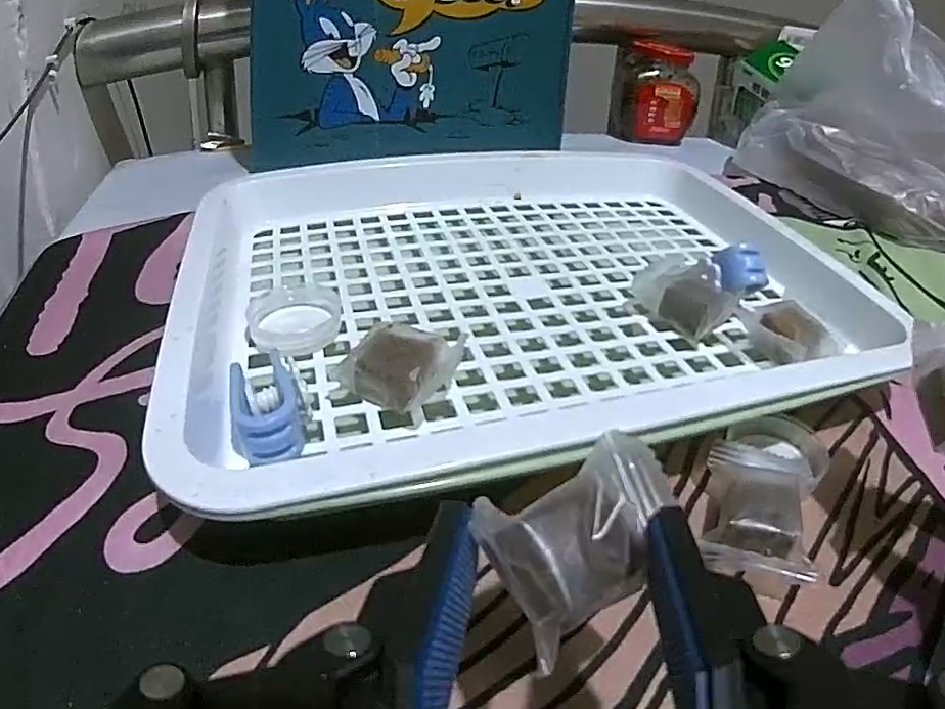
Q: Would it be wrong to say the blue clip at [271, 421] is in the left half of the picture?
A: no
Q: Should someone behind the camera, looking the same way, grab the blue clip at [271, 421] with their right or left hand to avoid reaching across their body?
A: left
